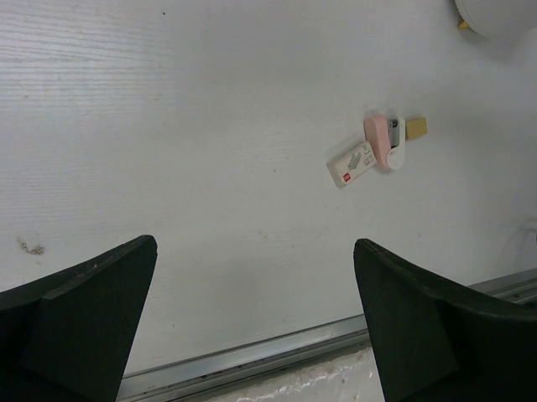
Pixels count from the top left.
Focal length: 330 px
What lateral offset do the fingertips have to make up to be aligned with the white block at pixel column 352, row 163 (inches)? 4.1 in to the right.
does the pink block at pixel column 377, row 138 fall within 4 in of gripper tips
Yes or no? No.
How much farther forward along the gripper's axis is the tan block at pixel column 415, row 127 than the fingertips (inches)? 9.9 in.
Along the approach vector, what's the offset from the TCP to the white block at pixel column 352, row 163 (inches)? 7.5 in.
